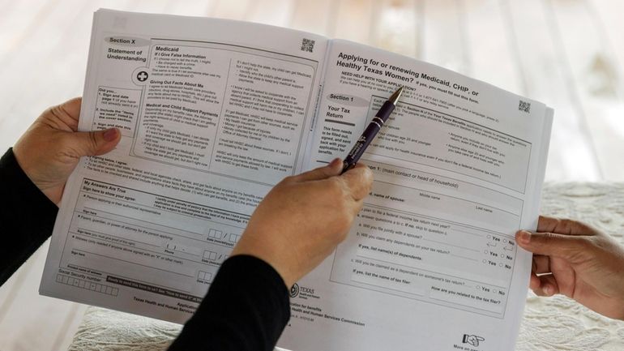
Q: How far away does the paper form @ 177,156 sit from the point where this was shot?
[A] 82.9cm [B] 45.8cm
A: [A]
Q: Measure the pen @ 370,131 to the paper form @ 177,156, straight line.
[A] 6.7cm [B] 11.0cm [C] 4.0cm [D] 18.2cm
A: [D]
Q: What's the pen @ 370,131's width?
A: 1.1cm
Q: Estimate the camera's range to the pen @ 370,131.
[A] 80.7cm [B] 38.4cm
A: [A]
